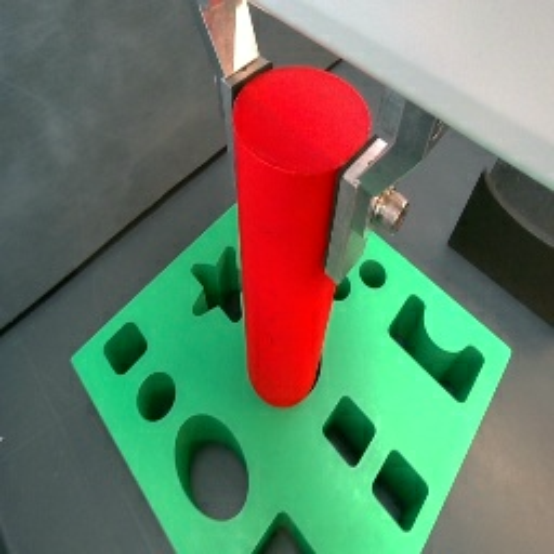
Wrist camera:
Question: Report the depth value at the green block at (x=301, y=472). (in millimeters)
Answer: 209 millimeters

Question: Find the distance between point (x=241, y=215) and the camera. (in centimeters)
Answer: 13.9 centimeters

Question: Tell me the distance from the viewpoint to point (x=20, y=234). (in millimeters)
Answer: 307 millimeters

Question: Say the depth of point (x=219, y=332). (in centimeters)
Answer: 25.3 centimeters

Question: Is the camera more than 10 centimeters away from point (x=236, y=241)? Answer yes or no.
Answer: yes

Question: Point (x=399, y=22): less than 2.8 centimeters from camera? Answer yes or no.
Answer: no

